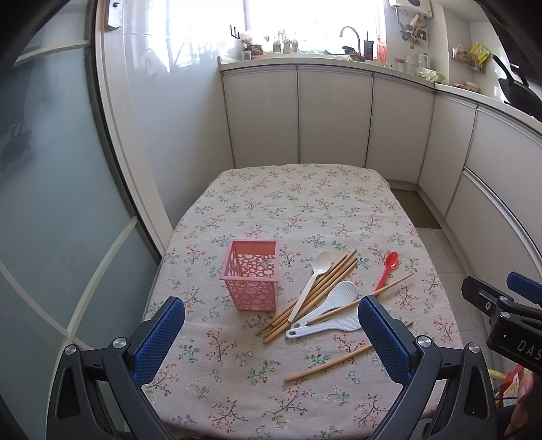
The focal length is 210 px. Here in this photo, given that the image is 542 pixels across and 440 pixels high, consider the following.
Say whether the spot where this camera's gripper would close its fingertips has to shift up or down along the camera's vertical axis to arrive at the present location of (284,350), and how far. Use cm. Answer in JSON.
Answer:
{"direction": "down", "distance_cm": 13.8}

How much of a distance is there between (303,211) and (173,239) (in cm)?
33.6

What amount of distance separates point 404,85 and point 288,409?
137.4cm

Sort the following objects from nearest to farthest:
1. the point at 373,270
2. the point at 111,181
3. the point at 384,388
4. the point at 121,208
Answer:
the point at 384,388 < the point at 111,181 < the point at 121,208 < the point at 373,270

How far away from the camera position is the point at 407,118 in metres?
0.858

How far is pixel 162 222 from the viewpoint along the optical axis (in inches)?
17.04

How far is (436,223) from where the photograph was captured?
955 mm

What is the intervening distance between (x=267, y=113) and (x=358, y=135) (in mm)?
529

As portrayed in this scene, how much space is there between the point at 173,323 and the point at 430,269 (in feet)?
1.584

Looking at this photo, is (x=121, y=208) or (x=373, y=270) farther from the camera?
(x=373, y=270)

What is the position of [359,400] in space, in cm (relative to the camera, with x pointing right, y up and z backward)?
(12.6, -23.5, -21.2)

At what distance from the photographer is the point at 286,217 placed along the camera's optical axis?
1.727 ft

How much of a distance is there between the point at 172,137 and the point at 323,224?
576mm

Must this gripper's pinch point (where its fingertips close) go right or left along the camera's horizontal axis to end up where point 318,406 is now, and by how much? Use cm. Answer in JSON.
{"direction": "right", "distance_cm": 6.6}

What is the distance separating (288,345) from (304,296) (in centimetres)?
8.7

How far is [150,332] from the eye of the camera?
2.84 inches

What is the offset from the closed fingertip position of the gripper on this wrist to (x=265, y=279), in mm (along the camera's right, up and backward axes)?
(-9, -20, -136)

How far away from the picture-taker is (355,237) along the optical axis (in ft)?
1.480

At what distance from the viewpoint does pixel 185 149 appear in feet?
2.293

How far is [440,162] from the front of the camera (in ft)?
2.696

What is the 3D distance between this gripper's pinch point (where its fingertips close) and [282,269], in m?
0.275

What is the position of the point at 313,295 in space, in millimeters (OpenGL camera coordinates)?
(73, -102, -350)

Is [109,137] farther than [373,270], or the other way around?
[373,270]

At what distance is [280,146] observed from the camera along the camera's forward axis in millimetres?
1133

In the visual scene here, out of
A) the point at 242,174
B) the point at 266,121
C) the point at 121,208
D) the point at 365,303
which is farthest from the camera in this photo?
the point at 266,121

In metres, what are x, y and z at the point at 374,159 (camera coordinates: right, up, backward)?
(0.616, 0.472, -1.083)
